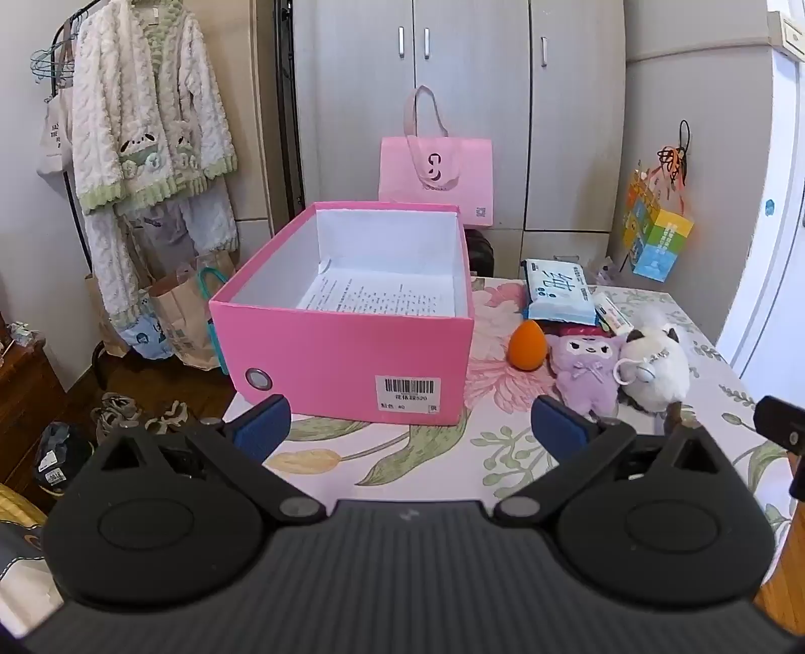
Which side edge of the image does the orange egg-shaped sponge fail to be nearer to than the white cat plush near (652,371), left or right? Right
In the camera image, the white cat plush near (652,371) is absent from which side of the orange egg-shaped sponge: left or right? Left
